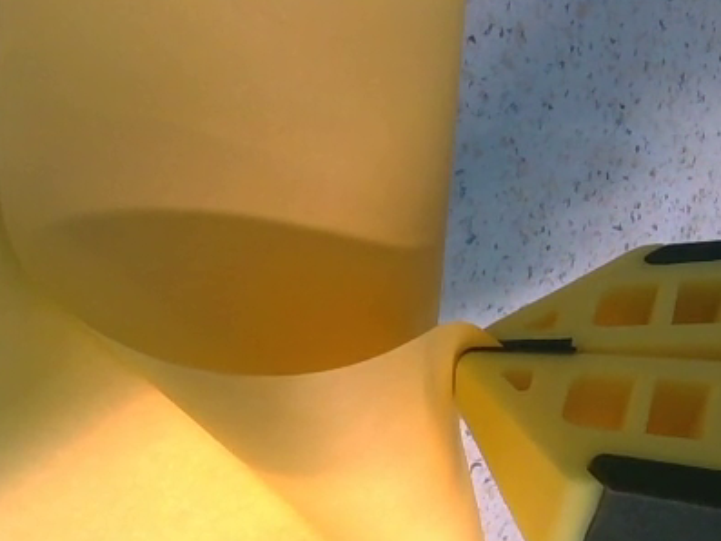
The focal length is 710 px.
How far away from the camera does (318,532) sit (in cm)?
14.5

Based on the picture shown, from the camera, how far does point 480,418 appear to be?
4.91 inches

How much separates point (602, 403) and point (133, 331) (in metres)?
0.075

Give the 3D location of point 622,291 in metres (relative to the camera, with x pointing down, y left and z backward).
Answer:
(0.004, -0.046, -0.125)

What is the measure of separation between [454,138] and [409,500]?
7.7cm

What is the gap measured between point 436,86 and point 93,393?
0.086 m

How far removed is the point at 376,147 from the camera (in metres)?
0.134

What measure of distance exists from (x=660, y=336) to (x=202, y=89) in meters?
0.082

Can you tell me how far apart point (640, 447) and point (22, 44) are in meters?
0.100

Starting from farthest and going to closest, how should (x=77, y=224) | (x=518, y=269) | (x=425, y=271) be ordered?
1. (x=518, y=269)
2. (x=425, y=271)
3. (x=77, y=224)

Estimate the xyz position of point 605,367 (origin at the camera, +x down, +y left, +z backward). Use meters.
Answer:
(0.016, -0.040, -0.113)

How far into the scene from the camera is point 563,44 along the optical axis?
171 mm

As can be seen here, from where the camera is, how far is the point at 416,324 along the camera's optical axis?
5.95 inches

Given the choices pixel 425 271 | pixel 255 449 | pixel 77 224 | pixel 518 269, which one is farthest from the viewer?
pixel 518 269

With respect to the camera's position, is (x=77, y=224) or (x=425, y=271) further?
(x=425, y=271)

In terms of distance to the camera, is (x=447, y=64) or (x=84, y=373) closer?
(x=84, y=373)

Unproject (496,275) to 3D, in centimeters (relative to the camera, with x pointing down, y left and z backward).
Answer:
(0.1, -3.3, -17.2)

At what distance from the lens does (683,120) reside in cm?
21.9

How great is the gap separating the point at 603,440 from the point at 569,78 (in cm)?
10.3

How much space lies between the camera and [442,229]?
5.99 inches

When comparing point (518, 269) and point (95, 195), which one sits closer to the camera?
point (95, 195)

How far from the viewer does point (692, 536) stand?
0.094 metres

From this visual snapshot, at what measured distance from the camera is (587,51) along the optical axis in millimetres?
179
